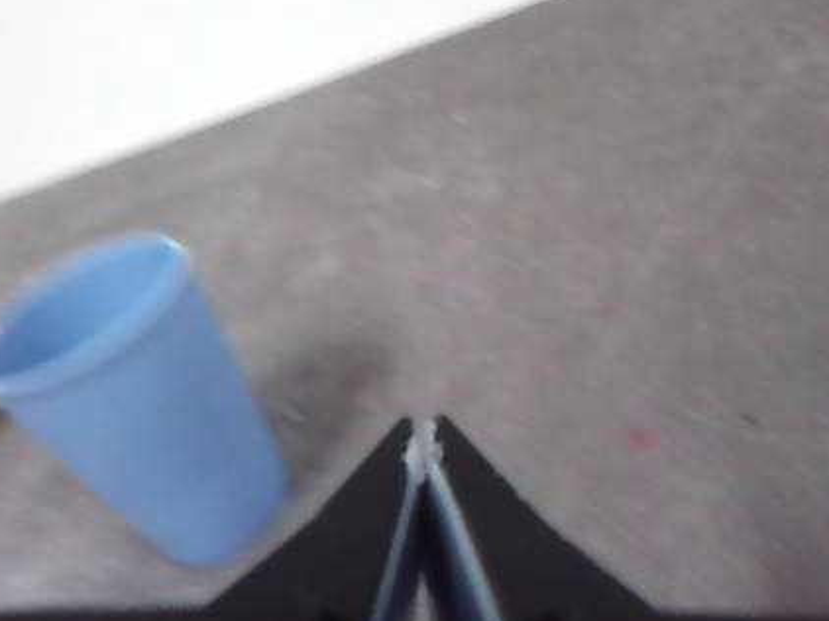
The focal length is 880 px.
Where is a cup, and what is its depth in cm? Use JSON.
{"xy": [134, 388], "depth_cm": 29.2}
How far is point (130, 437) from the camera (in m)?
0.299
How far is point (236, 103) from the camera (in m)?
0.816
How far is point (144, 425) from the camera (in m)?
0.299
